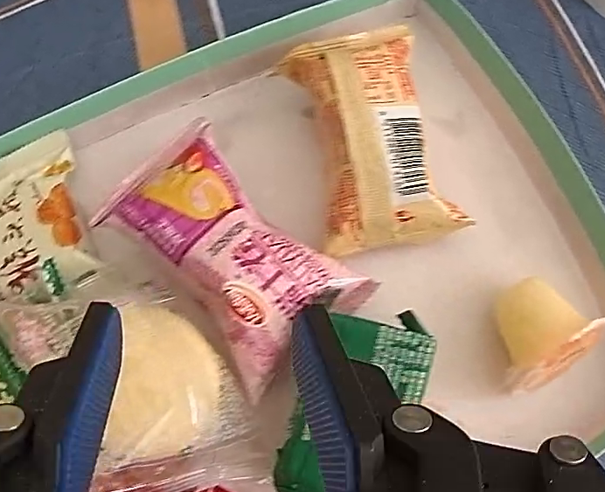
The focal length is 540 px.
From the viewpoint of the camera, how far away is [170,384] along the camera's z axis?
0.581 ft

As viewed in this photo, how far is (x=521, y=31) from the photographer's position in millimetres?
273

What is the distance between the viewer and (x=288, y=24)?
0.238 metres

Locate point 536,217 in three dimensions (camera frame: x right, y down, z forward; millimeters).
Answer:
(112, -10, 239)

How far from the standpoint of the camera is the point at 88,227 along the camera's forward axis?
237 millimetres

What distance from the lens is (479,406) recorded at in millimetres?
216

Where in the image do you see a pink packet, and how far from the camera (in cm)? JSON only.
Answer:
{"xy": [236, 242], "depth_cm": 19.2}

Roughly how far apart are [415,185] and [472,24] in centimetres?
9.8

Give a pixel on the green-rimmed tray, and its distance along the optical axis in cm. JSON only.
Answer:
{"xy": [480, 58], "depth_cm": 24.5}

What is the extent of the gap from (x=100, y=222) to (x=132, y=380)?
0.073 m

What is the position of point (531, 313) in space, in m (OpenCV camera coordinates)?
(0.091, 0.028, 0.200)

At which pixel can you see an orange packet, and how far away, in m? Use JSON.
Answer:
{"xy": [376, 135], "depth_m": 0.207}

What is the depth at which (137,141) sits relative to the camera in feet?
0.820

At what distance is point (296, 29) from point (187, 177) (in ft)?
0.316

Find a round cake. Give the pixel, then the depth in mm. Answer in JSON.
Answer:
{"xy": [165, 389], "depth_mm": 176}

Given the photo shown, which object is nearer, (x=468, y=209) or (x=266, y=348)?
(x=266, y=348)

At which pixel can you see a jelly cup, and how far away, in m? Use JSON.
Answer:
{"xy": [537, 329], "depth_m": 0.193}

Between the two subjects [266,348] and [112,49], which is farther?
[112,49]

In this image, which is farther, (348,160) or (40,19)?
(40,19)

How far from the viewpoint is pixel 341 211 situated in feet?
0.695

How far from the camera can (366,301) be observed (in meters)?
0.215

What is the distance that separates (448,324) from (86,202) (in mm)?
176
